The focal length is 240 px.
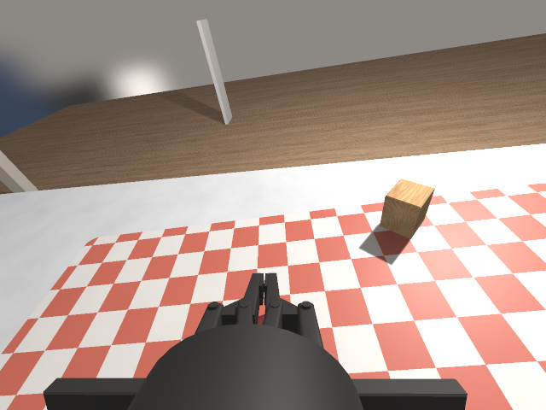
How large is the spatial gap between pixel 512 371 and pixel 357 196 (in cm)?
21.9

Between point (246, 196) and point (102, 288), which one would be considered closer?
point (102, 288)

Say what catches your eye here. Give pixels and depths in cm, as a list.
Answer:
- block (406, 207): 25.0 cm

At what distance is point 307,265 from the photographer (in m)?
0.264

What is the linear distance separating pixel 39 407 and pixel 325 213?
0.330 meters

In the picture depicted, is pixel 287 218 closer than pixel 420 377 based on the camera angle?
No

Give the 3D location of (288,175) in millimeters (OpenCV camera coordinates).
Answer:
(27, -50, 407)

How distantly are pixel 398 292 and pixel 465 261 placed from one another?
79 millimetres

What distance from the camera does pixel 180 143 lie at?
2.369 m

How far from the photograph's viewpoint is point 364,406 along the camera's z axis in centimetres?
7.5

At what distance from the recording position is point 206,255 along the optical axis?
11.66 inches

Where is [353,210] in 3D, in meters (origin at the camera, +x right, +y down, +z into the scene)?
(0.107, 0.007, 0.318)

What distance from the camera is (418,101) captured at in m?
2.292

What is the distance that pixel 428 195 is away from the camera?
251 millimetres

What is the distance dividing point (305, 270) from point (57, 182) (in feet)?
8.851

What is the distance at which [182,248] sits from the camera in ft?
1.025

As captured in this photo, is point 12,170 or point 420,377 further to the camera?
point 12,170

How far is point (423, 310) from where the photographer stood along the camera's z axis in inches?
8.27
